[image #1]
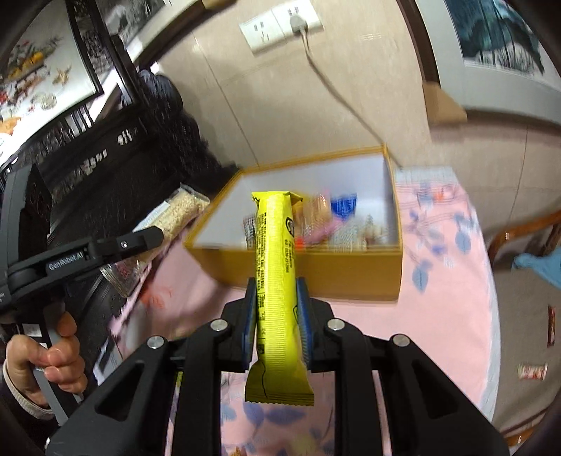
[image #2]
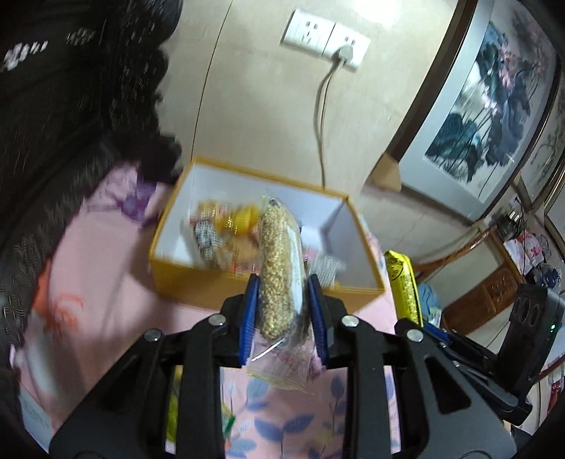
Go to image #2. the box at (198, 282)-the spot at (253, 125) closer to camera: the box at (198, 282)
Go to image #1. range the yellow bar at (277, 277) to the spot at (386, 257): 13.6 cm
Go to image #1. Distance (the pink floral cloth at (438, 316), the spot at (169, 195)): 68.7 cm
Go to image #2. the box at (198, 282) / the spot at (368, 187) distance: 54.2 cm
